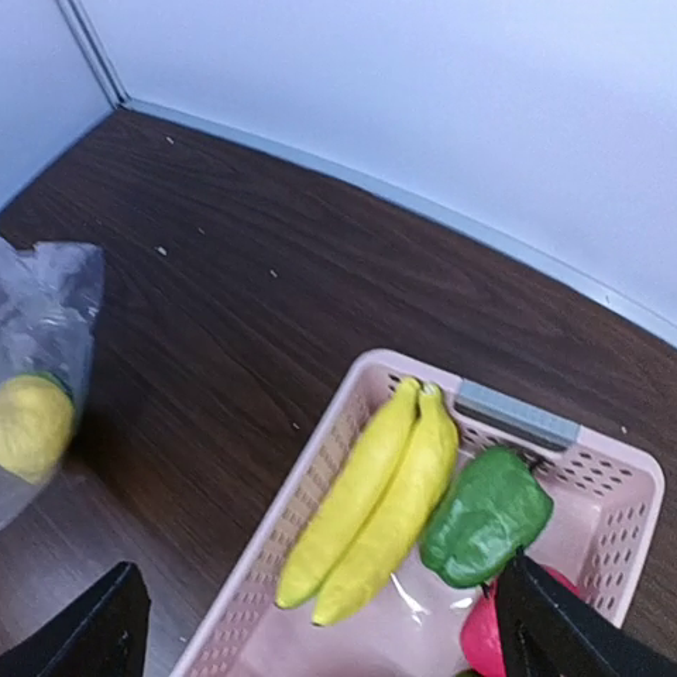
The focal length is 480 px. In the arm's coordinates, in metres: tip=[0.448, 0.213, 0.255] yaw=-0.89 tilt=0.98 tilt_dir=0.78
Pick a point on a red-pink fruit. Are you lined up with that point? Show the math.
Red-pink fruit: pixel (480, 638)
Spot straight below the gripper: (373, 597)
Gap right in the picture ≈ 0.063 m
Gap up in the picture ≈ -0.032 m
Picture right, in the arm's axes = (cos(yaw), sin(yaw)) = (cos(-0.89), sin(-0.89)) = (0.629, -0.777)
Picture up, in the arm's axes = (-sin(yaw), cos(yaw)) = (0.777, 0.629)
Move = gap right · picture right + gap up · picture up = 0.063 · (0.629, -0.777) + (-0.032) · (0.777, 0.629) = (0.015, -0.069) m
Goal = tip + move = (0.448, 0.213) + (0.015, -0.069) = (0.463, 0.144) m
Distance to move = √(0.015² + (-0.069)²) = 0.071 m
Lined up (within 0.02 m)? 0.071 ≥ 0.02, so no
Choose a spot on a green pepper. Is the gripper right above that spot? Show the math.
Green pepper: pixel (495, 508)
Spot straight below the gripper: (373, 597)
Gap right in the picture ≈ 0.076 m
Gap up in the picture ≈ 0.046 m
Picture right, in the arm's axes = (cos(yaw), sin(yaw)) = (cos(-0.89), sin(-0.89)) = (0.629, -0.777)
Picture up, in the arm's axes = (-sin(yaw), cos(yaw)) = (0.777, 0.629)
Move = gap right · picture right + gap up · picture up = 0.076 · (0.629, -0.777) + 0.046 · (0.777, 0.629) = (0.084, -0.030) m
Goal = tip + move = (0.448, 0.213) + (0.084, -0.030) = (0.532, 0.183) m
Distance to move = √(0.084² + (-0.030)²) = 0.089 m
Lined up (within 0.02 m)? 0.089 ≥ 0.02, so no
